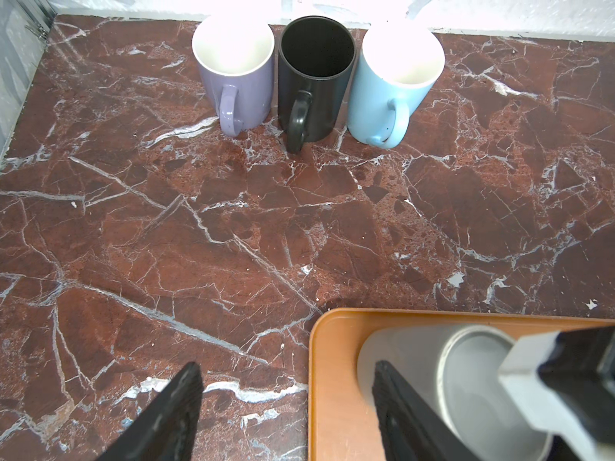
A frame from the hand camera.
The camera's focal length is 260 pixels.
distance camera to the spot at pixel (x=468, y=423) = 0.155 meters
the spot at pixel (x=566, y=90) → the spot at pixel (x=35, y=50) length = 0.832 meters
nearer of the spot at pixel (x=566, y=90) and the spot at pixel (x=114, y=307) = the spot at pixel (x=114, y=307)
